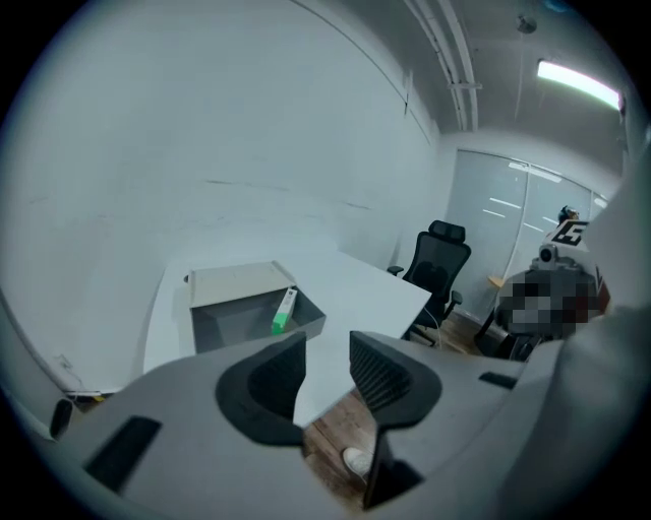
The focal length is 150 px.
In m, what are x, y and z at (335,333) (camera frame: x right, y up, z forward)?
(0.016, -0.164, 0.317)

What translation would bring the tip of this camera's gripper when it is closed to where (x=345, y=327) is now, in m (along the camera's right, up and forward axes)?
(0.033, -0.107, 0.231)

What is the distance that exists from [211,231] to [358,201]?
81.8 cm

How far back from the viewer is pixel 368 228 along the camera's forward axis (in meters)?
1.110

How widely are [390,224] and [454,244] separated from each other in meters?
0.629

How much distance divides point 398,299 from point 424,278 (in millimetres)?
1022

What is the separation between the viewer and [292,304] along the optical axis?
298 millimetres

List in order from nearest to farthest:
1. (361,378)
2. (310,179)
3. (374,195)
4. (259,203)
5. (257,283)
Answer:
(361,378) < (257,283) < (259,203) < (310,179) < (374,195)

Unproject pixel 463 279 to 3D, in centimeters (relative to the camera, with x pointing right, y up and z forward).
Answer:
(194.5, -29.3, 177.0)

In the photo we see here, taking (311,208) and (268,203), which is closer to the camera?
(268,203)

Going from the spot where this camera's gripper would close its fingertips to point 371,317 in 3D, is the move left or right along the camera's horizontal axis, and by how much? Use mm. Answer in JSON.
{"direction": "right", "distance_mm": 111}

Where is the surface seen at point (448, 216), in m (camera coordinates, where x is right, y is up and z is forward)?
(1.775, 0.633, 1.881)

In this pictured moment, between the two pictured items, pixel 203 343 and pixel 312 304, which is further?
pixel 312 304

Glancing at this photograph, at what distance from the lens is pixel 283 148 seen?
529mm

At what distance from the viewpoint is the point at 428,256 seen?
1300 mm

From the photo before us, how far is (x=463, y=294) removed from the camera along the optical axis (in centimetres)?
176.9

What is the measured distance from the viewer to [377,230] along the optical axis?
47.39 inches

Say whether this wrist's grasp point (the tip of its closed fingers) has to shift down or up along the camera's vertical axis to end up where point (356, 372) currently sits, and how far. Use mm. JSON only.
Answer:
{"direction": "down", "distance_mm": 28}

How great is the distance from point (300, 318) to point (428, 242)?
4.757 ft

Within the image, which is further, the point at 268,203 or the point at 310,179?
the point at 310,179

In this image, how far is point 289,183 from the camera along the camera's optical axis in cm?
60.7

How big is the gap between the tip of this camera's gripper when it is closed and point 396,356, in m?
0.052

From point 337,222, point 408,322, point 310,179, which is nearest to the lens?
point 408,322

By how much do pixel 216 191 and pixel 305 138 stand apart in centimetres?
43.5

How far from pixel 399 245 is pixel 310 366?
165.6 cm

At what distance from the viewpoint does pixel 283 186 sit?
595 millimetres

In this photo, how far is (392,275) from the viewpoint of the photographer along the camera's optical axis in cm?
70.9
